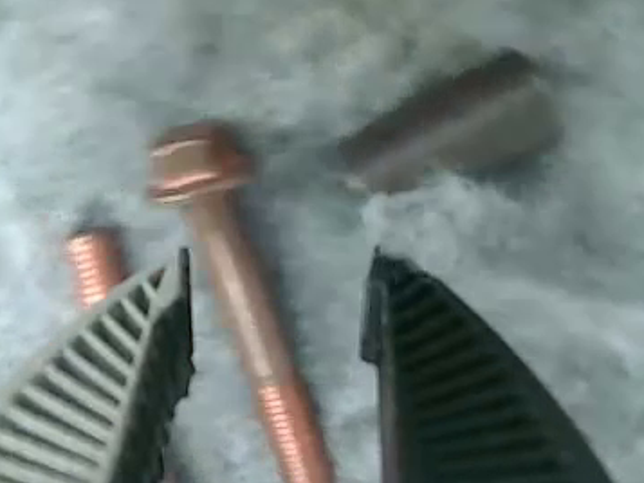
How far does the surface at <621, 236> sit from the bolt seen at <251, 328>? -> It's about 6.7 cm.
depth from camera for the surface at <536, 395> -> Estimated at 10.2 cm.
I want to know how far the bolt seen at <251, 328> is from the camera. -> The camera is 14.5 cm from the bolt seen at <251, 328>.
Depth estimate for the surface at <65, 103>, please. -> It's roughly 14.1 cm from the lens.
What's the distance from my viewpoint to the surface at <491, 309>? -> Close to 14.9 cm.
